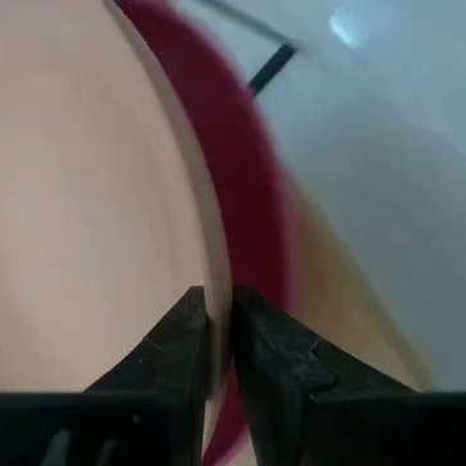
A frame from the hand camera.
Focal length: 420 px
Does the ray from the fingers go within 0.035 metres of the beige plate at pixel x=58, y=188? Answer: Nope.
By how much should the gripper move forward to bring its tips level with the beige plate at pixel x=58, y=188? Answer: 7.2 centimetres.
